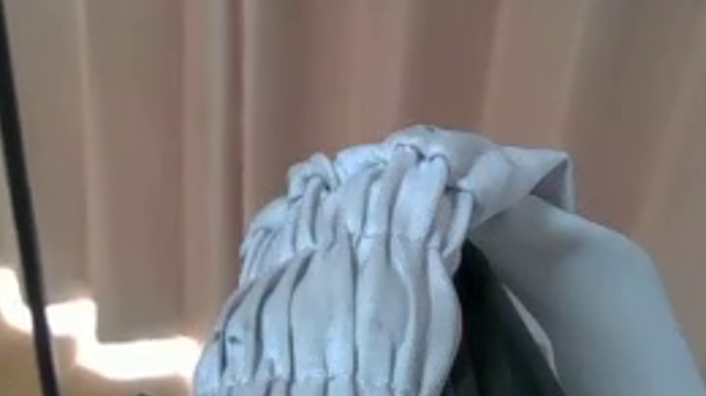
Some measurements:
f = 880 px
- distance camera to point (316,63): 41.3 inches
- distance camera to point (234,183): 45.6 inches
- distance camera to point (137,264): 52.8 inches
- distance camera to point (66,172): 51.0 inches
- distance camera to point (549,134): 37.0 inches
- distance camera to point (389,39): 38.4 inches
